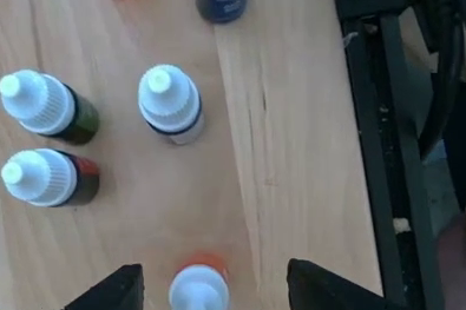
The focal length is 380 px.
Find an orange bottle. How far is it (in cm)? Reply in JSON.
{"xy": [198, 299], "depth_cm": 10.3}
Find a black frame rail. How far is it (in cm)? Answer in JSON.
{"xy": [387, 165], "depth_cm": 13.8}
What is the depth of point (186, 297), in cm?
10.4
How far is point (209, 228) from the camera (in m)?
0.144
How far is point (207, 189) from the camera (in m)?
0.143
